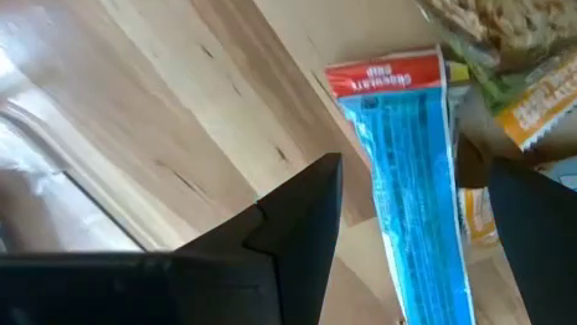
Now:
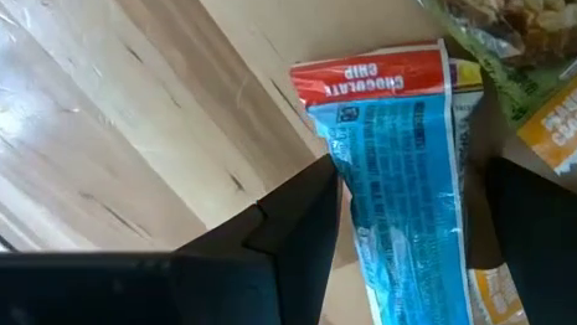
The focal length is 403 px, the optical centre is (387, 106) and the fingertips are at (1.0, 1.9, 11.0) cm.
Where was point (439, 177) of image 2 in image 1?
[438, 148]
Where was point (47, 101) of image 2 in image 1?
[134, 87]
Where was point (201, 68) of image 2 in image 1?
[259, 64]
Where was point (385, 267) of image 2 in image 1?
[397, 217]
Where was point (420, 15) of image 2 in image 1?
[426, 27]
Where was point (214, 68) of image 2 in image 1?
[269, 64]
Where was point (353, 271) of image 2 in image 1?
[371, 223]
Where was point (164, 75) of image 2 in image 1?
[230, 69]
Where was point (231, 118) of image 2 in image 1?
[280, 103]
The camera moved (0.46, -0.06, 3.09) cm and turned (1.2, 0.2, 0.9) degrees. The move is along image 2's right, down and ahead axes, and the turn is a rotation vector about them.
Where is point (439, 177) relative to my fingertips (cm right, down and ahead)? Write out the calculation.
Same point in image 1: (438, 148)
Lens distortion: small
Without the rotation = (438, 148) rotated by (-1.2, -0.2, -0.9) degrees = (437, 156)
Disparity in y = 156 - 177 = -21 px
Pixels from centre = 156 - 106 = 50 px
Depth = (focal length * move down - pixels from centre * move ahead) / disparity = (403 * (-0.06) - 50 * 3.09) / (-21) = (-24.18 - 154.5) / (-21) = -178.68 / (-21) = 8.5 cm
Right of the camera = (x - centre x) * depth / focal length = (439 - 387) * 8.5 / 403 = 1.1 cm
Down from the camera = (y - centre y) * depth / focal length = (177 - 106) * 8.5 / 403 = 1.5 cm
Offset = (right, down, depth) - fingertips = (1.1, 1.5, 8.5) - (1.0, 1.9, 11.0) = (0.1, -0.4, -2.5) cm
If I closed now, would that point be between the fingertips? maybe
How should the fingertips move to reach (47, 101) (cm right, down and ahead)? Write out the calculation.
Same point in image 1: (134, 87)
Lens distortion: small
Without the rotation = (134, 87) rotated by (-1.2, -0.2, -0.9) degrees = (132, 99)
Disparity in x = 132 - 47 = 85 px
Pixels from centre = 132 - 387 = -255 px
Depth = (focal length * move right - pixels from centre * move ahead) / disparity = (403 * 0.46 - (-255) * 3.09) / 85 = (185.38 - (-787.95)) / 85 = 973.33 / 85 = 11.5 cm
Right of the camera: about -9.9 cm
Down from the camera: about -0.2 cm
Offset = (right, down, depth) - fingertips = (-9.9, -0.2, 11.5) - (1.0, 1.9, 11.0) = (-10.9, -2.1, 0.5) cm
If I closed now, would that point be between the fingertips? no
